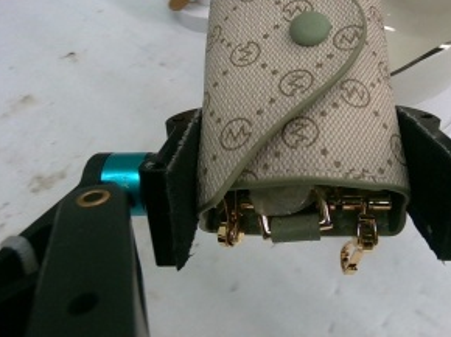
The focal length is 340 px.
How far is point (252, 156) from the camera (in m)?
0.08
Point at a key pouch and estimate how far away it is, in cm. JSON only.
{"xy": [296, 87], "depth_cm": 8.7}
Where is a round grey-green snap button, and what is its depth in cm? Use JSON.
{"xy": [311, 28], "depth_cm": 9.0}
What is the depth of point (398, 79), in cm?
17.0
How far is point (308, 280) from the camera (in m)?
0.18
